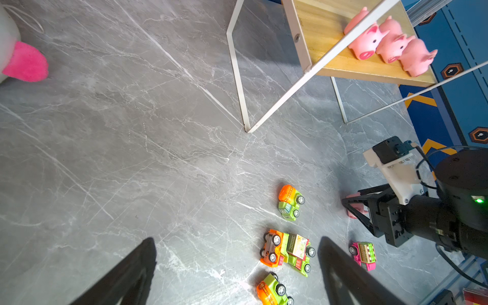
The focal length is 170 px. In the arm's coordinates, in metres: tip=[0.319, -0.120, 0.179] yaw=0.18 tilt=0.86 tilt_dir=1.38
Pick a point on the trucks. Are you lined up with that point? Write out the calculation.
Trucks: at (288, 251)
Spot straight below the gripper: (193, 223)
Error right in the picture ~ 0.146 m
Error up in the picture ~ -0.041 m
Picture right, in the arm's axes = (cos(yaw), sin(yaw)) = (cos(0.18), sin(0.18)) = (0.984, 0.179)
Picture up, in the arm's axes = (-sin(yaw), cos(yaw)) = (-0.179, 0.984)
Move = error right * picture right + error up * picture up = 0.146 * (0.984, 0.179) + (-0.041) * (-0.179, 0.984) = (0.151, -0.014) m
Goal = tip + move = (0.319, -0.120) + (0.151, -0.014) = (0.470, -0.134) m
Length of the move = sqrt(0.151**2 + (-0.014)**2) = 0.152 m
Lined up (within 0.02 m)? 0.152 >= 0.02, so no
